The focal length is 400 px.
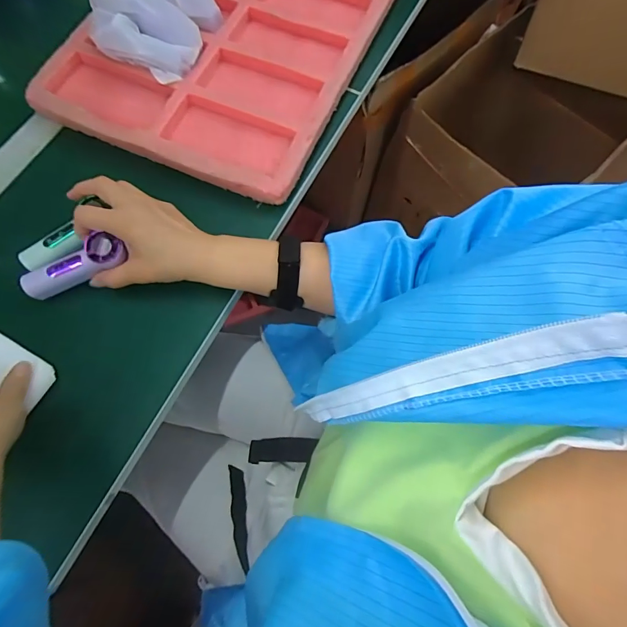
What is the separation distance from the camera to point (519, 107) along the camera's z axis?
1066 millimetres

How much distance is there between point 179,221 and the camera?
0.40 m

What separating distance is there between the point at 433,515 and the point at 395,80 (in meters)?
0.82

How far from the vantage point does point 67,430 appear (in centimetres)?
36.5

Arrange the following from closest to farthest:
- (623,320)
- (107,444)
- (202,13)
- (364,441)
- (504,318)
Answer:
(623,320), (504,318), (364,441), (107,444), (202,13)

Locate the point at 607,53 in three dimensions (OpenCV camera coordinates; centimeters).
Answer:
(56.7, -50.3, 77.1)

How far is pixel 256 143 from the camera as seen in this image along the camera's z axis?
463 mm

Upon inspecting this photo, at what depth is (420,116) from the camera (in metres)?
0.79

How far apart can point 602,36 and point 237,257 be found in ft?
2.82

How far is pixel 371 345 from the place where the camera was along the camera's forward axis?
286 mm

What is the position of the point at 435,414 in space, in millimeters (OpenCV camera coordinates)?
(60, 50, 198)

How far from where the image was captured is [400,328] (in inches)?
10.82

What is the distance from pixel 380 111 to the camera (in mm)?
831

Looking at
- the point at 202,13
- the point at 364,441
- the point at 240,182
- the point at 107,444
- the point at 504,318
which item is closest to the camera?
the point at 504,318

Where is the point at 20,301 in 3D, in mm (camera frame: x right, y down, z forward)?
(-289, -12, 393)

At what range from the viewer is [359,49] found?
0.50 metres

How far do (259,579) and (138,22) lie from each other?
568 mm

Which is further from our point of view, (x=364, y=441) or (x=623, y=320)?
(x=364, y=441)

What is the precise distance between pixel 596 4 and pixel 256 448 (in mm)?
958

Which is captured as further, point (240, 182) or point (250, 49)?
point (250, 49)

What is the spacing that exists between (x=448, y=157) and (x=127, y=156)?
0.60m

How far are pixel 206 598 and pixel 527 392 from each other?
48.8 centimetres

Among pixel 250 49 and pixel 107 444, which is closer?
pixel 107 444
